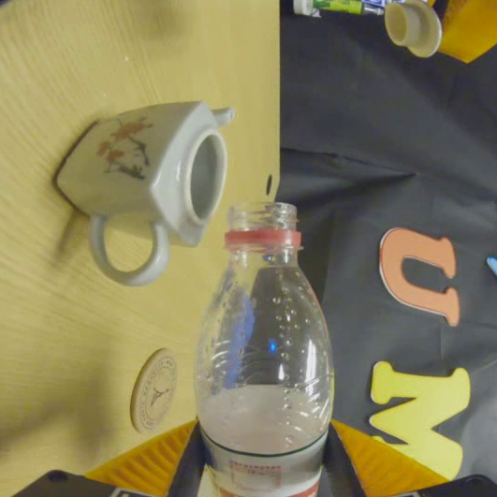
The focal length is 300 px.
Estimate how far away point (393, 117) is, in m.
0.866
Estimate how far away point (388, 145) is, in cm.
97.6
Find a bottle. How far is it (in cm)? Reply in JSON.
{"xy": [261, 372], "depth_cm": 10.0}
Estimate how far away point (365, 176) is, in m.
1.058
